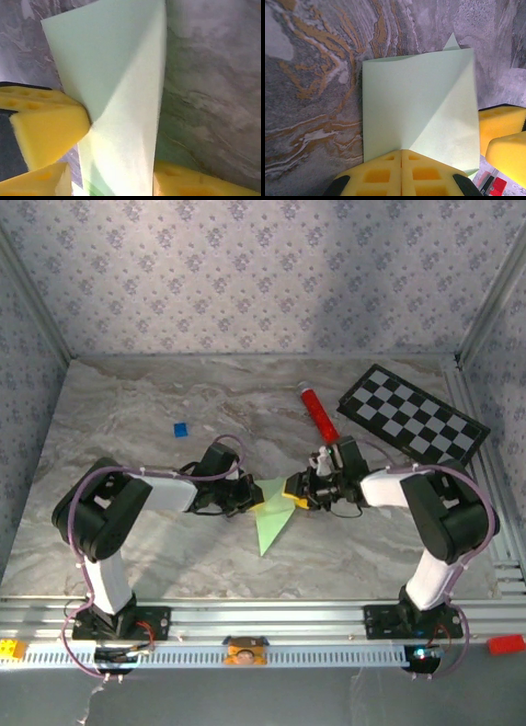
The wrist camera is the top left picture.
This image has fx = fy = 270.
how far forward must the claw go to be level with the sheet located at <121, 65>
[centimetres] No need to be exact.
approx. 3 cm
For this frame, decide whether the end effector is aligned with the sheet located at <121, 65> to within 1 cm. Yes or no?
no
